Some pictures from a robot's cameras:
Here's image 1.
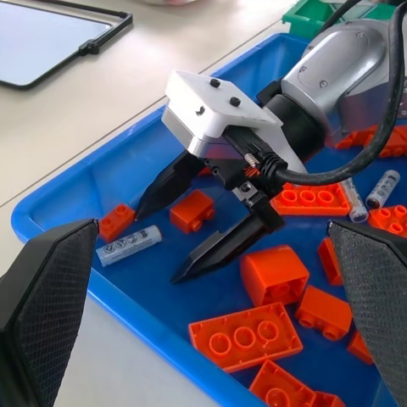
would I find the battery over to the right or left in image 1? left
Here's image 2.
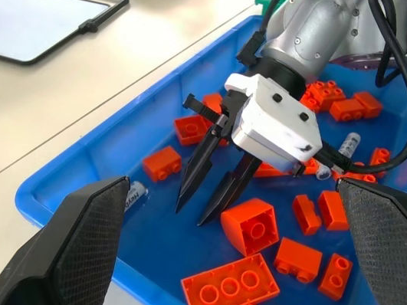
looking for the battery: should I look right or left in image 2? right
